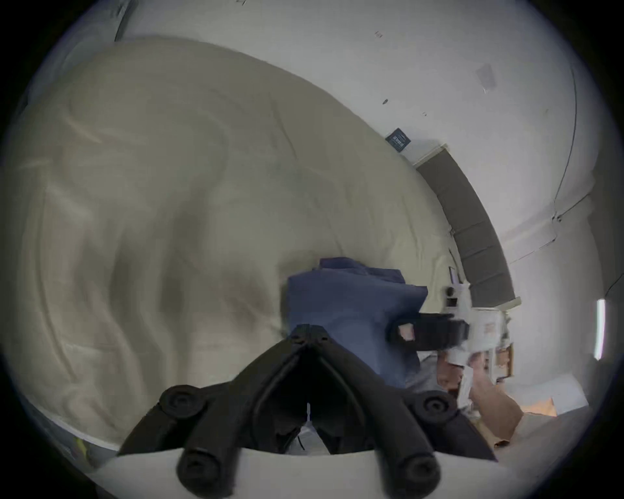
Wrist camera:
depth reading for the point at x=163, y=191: 13 cm
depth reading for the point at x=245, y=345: 13 cm
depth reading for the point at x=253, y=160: 22 cm
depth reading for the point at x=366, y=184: 40 cm
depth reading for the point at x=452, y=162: 96 cm
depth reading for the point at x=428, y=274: 47 cm
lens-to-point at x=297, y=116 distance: 35 cm
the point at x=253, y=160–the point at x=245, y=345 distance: 21 cm
